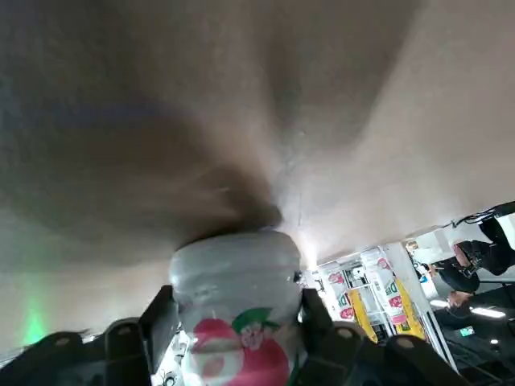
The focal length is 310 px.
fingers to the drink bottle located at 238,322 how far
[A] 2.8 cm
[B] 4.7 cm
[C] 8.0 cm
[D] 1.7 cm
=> [B] 4.7 cm
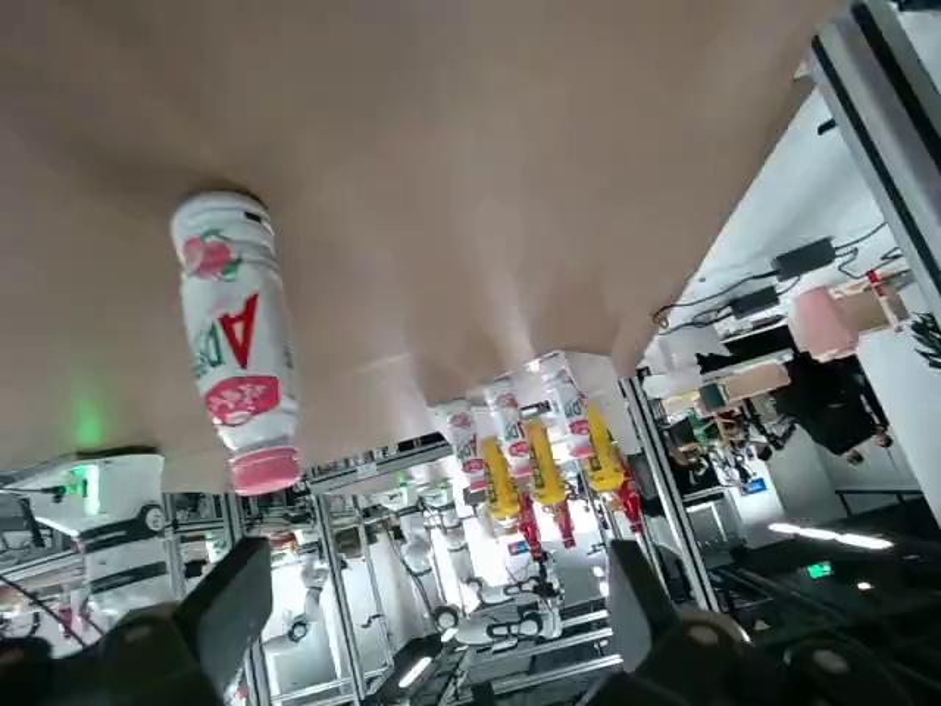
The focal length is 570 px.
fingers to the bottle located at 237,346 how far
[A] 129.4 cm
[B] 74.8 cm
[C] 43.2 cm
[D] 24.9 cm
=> [D] 24.9 cm
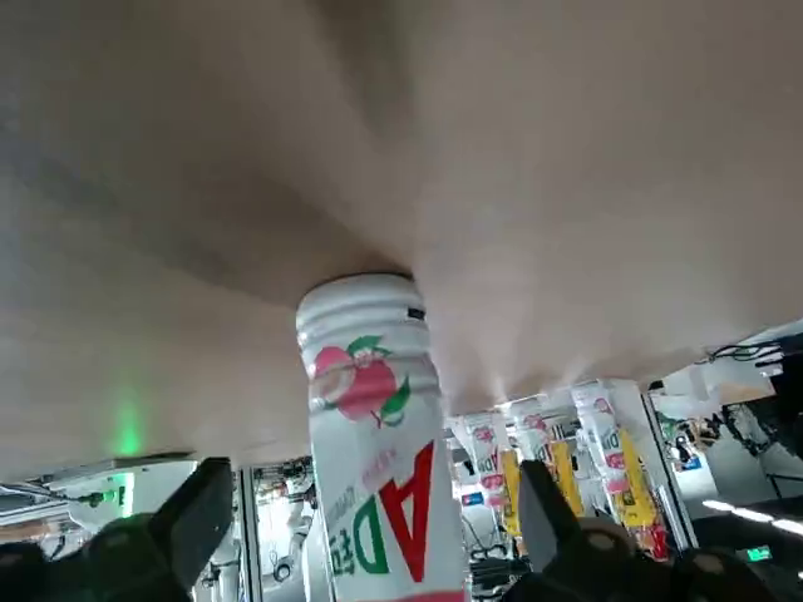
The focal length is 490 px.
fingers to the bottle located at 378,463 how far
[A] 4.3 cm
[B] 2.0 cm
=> [A] 4.3 cm
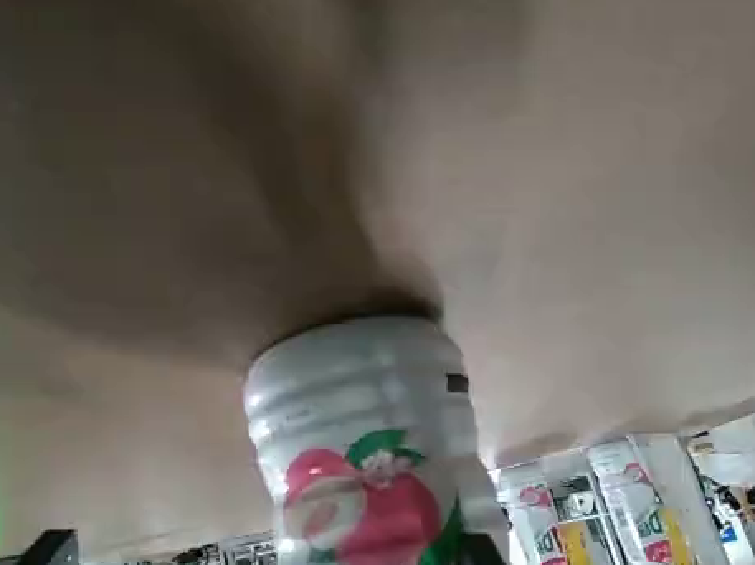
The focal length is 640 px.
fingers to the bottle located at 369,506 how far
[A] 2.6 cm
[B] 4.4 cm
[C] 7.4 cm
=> [A] 2.6 cm
